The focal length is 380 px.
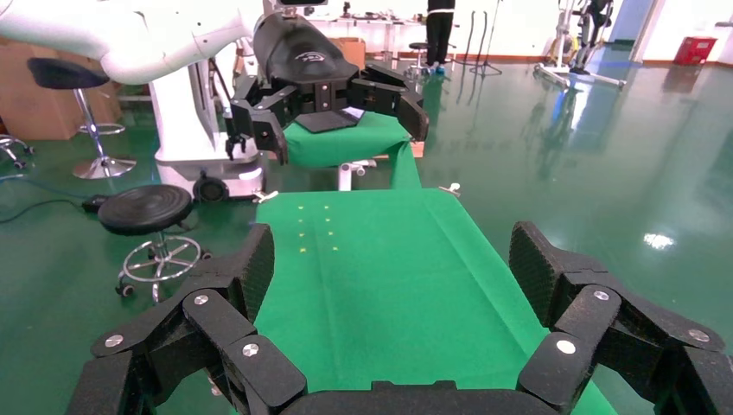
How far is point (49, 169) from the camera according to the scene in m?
2.17

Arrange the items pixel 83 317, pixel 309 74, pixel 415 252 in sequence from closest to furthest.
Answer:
1. pixel 309 74
2. pixel 415 252
3. pixel 83 317

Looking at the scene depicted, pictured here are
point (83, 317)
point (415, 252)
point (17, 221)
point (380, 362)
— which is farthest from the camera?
point (17, 221)

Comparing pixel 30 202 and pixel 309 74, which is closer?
pixel 309 74

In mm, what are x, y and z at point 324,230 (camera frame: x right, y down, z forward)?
(-104, 44, 884)

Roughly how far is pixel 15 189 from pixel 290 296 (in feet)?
7.07

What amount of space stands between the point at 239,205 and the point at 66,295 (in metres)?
0.75

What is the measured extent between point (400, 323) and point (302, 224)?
1.226ft

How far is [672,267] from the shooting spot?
1.57 m

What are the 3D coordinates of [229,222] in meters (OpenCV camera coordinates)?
(-0.632, 0.049, 1.706)

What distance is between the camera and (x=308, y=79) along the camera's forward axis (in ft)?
0.96

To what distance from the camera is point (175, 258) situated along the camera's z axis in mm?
1387

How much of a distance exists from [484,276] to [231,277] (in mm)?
706

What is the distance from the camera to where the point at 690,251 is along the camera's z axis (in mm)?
1662

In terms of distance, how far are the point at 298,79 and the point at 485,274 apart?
59.4cm

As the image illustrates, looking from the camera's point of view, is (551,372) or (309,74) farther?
(309,74)

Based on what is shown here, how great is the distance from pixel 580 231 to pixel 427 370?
154.1 cm

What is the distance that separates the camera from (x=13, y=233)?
1642 millimetres

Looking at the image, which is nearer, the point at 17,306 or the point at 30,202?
the point at 17,306

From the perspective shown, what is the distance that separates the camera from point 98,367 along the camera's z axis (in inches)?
3.09

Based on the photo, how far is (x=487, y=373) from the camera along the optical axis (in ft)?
1.85

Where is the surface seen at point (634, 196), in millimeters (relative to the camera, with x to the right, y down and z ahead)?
(1471, -83, 2069)

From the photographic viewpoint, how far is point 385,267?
0.78 metres
